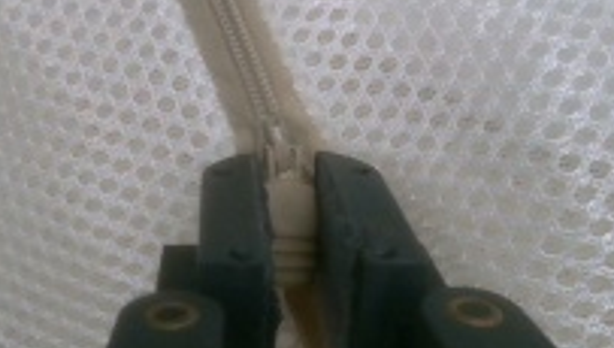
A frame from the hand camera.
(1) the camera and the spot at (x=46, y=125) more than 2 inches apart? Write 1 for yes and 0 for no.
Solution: 1
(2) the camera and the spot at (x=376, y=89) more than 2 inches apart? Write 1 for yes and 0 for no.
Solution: 1
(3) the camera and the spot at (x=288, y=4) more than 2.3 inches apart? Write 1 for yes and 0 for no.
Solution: 1
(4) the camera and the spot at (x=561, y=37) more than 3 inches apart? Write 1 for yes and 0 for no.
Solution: 1
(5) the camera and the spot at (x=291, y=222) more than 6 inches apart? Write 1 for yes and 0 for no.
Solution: 0
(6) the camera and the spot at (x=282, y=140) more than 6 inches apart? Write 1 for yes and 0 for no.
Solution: 0
